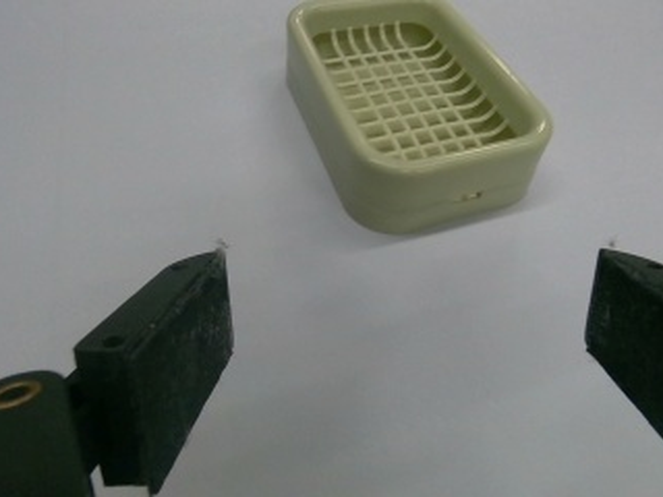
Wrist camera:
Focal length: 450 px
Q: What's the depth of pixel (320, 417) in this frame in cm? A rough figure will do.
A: 14 cm
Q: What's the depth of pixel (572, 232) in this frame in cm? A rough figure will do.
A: 18 cm
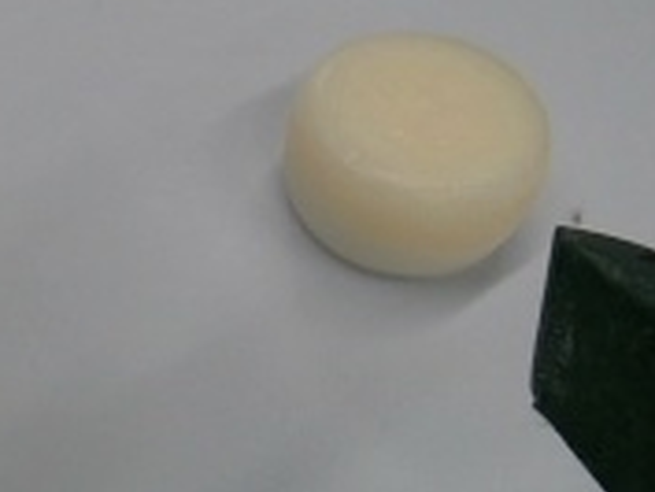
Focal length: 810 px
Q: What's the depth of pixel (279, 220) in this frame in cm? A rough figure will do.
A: 23 cm
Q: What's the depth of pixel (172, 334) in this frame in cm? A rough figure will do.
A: 20 cm
